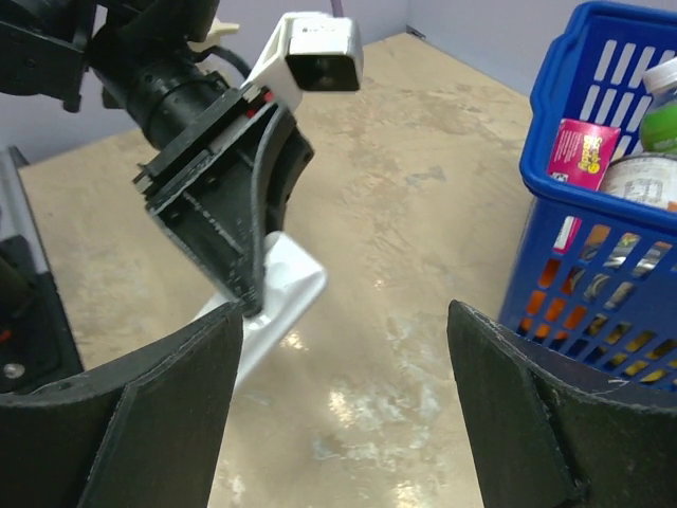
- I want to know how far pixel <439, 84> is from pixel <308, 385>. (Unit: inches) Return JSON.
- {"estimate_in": 21.6}
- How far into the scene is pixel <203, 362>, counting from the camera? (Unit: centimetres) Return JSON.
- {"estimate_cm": 10.8}
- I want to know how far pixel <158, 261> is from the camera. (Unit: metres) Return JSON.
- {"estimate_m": 0.462}
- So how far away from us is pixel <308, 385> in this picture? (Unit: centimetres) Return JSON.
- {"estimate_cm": 37.2}
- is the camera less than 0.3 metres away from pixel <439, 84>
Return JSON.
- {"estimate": false}
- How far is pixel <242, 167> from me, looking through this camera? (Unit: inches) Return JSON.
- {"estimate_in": 9.5}
